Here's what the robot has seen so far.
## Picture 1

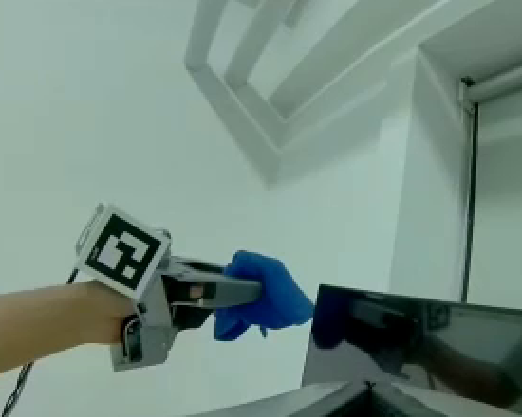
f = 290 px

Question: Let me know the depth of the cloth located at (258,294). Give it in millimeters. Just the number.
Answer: 348

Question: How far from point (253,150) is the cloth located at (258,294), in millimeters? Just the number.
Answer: 1005

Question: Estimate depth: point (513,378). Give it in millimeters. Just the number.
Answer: 97

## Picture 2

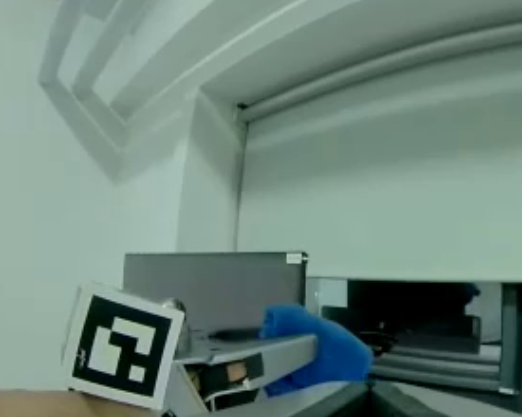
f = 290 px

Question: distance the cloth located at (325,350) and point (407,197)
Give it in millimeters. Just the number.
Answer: 494

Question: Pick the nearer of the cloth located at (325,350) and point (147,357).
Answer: point (147,357)

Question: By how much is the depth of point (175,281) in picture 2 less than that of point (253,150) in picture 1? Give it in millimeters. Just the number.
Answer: 764

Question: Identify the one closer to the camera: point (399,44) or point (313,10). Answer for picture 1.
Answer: point (399,44)

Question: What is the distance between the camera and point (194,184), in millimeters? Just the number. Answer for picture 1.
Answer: 1162

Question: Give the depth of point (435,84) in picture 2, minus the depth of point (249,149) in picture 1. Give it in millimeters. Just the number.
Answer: -675

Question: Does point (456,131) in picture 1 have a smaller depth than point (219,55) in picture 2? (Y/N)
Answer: Y

